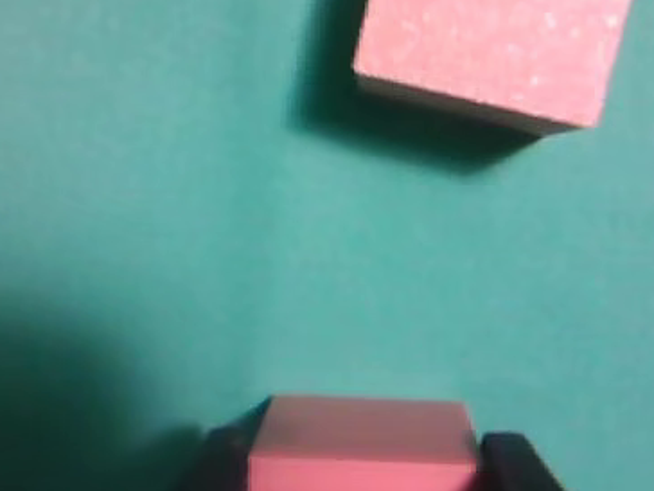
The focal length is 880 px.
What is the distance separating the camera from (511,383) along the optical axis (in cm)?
13.7

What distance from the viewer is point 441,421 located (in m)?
0.126

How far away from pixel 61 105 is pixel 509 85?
0.069 metres

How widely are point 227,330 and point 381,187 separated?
0.033m

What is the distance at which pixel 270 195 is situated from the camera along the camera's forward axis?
13.5 centimetres

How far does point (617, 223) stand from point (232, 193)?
0.059m

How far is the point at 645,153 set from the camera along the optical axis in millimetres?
132

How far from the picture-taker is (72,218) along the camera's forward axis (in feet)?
0.451

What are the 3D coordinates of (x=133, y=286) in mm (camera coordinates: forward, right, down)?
(138, -30, 6)

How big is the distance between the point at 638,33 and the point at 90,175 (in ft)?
0.281

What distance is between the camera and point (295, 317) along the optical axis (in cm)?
13.7

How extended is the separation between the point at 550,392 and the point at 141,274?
0.218 feet

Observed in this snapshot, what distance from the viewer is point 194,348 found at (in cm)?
13.9

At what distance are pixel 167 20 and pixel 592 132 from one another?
66 mm

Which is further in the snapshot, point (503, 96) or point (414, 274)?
point (414, 274)

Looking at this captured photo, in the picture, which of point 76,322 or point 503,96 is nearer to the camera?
point 503,96

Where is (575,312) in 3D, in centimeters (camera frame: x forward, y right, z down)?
(13.5, 3.9, 1.0)

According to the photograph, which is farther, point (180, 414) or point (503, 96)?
point (180, 414)

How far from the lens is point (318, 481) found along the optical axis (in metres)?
0.109

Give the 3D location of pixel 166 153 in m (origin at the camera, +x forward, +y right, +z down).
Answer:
(0.135, -0.024, -0.014)

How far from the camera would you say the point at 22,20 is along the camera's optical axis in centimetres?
13.3
